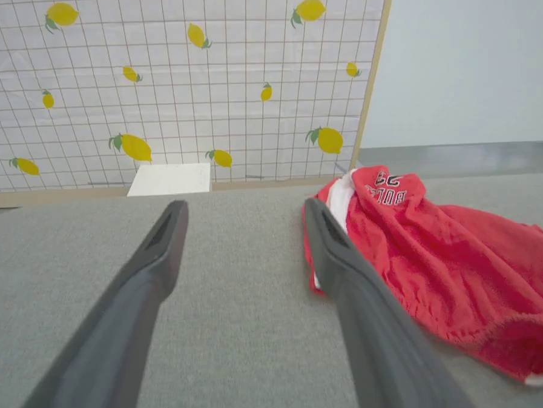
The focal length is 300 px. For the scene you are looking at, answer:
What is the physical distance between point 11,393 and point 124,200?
0.805 feet

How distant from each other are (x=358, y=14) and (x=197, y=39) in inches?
15.96

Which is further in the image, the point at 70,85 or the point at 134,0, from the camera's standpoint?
the point at 70,85

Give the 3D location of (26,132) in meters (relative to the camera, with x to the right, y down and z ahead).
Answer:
(-0.694, -0.202, 0.739)

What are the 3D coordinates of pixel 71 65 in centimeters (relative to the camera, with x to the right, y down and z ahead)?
(-50.3, -35.0, 66.5)

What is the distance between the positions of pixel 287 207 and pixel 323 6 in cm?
59.0

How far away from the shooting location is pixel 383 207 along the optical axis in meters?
0.344

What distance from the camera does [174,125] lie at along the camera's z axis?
81.0 cm

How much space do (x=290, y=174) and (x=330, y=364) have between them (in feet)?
2.587

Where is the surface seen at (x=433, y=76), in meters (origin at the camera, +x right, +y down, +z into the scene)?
(0.559, -0.446, 1.060)

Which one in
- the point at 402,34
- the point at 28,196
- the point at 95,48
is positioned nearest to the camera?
the point at 95,48

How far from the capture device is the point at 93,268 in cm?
27.9

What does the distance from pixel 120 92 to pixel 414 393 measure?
0.862 m

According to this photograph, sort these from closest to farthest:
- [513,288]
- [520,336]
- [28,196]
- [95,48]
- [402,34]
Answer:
1. [520,336]
2. [513,288]
3. [95,48]
4. [28,196]
5. [402,34]

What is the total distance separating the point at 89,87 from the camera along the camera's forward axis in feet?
2.312

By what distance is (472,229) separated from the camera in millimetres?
324

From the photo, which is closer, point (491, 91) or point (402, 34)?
point (402, 34)

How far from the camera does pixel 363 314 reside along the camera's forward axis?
0.071m

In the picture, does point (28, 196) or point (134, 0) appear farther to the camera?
point (28, 196)

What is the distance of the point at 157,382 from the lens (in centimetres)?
20.4

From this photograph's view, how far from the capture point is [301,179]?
100.0 centimetres

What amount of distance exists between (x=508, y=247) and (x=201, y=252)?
0.974 feet

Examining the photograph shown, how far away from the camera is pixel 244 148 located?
89.6 centimetres
